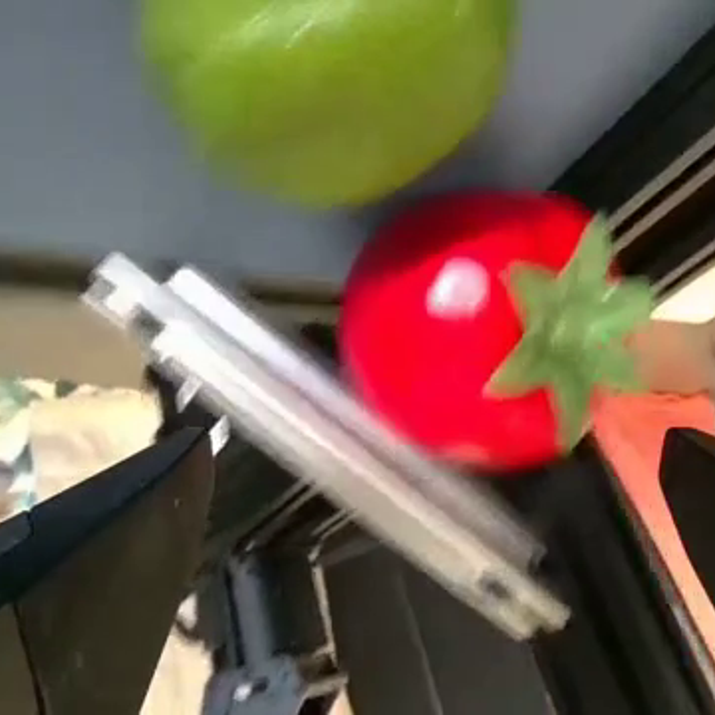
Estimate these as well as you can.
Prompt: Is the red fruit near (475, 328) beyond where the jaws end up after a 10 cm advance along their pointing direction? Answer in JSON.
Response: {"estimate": false}

